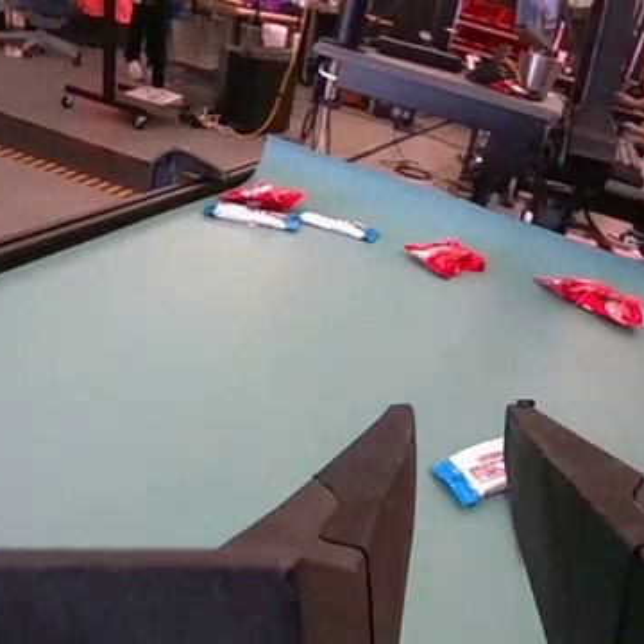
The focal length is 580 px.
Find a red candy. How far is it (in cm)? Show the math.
Location: (267, 197)
Edges: (229, 190), (298, 201)
Size in the image = sqrt((298 - 229)**2 + (201 - 190)**2) = 70 px
Physical size ~ 7.7 cm
Distance = focal length * physical size / size in the image = 580 * 7.7 / 70 = 63.8 cm
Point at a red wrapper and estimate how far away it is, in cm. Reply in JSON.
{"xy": [589, 294], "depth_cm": 61.2}
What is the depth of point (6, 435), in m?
0.280
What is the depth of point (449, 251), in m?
0.621
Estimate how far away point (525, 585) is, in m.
0.277
